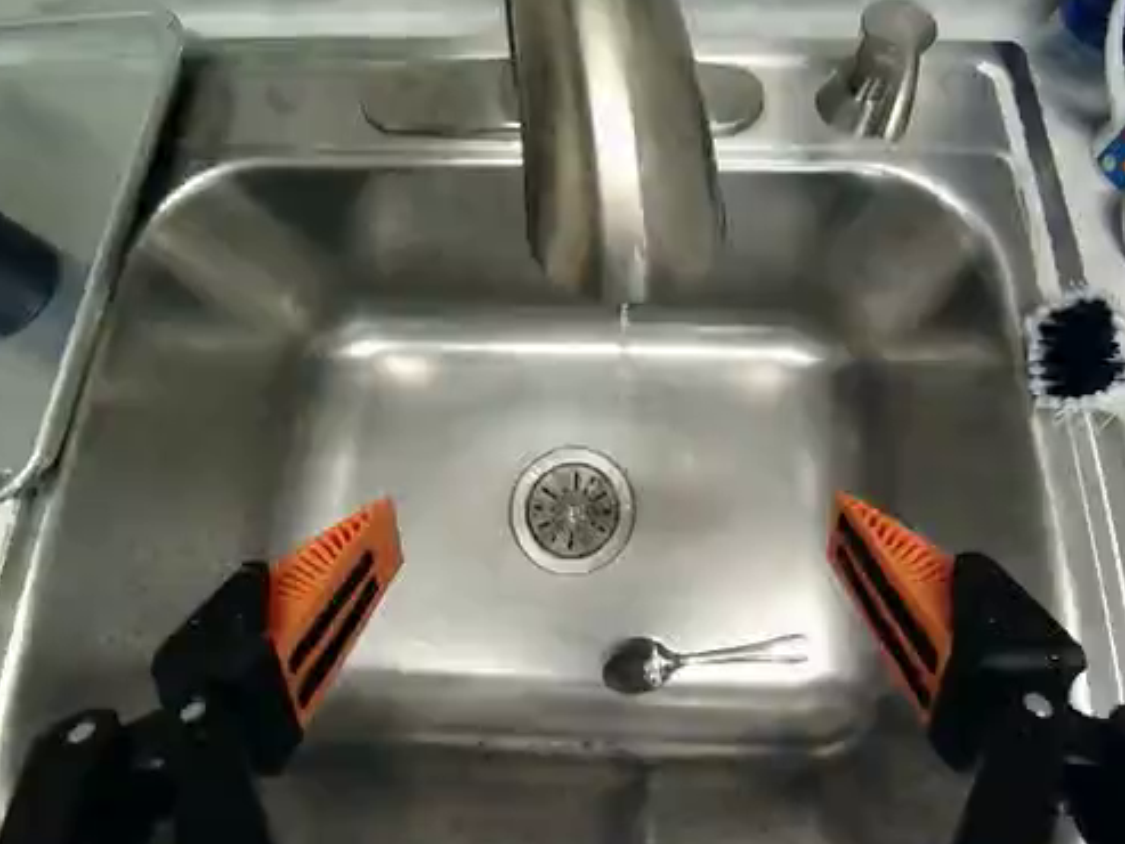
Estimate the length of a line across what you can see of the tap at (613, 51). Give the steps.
Actual size ≈ 4.5 cm
Opposite edges: (511, 65), (690, 41)
Size in pixels = √((690 - 511)² + (65 - 41)²) = 181 px
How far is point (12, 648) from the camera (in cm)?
27.5
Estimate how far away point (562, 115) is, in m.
0.13
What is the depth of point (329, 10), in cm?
37.9
